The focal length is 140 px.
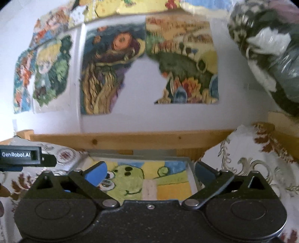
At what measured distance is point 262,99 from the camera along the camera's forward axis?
1.483 ft

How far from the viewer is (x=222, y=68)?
17.73 inches

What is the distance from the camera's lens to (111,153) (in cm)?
46.1

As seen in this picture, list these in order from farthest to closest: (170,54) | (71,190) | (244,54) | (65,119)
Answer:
1. (65,119)
2. (170,54)
3. (244,54)
4. (71,190)

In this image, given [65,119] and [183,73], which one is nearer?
[183,73]

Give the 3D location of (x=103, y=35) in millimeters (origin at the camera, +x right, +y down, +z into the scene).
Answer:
(-193, -381, 452)

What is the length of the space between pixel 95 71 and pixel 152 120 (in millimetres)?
292

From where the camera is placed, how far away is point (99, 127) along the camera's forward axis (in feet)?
1.70

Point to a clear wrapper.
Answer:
(107,182)

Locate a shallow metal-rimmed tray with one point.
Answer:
(192,168)

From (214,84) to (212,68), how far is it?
0.208ft

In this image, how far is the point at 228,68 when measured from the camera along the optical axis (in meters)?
0.45

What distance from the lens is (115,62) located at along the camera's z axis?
471mm

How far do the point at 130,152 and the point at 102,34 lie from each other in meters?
0.48

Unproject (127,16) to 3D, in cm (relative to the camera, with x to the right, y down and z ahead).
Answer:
(-9.5, -46.2, 43.2)

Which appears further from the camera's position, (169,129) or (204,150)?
(169,129)

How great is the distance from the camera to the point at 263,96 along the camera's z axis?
0.45m

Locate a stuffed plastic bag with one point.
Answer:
(271,56)

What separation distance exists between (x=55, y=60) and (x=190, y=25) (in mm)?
606

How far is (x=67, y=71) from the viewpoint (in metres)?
0.48
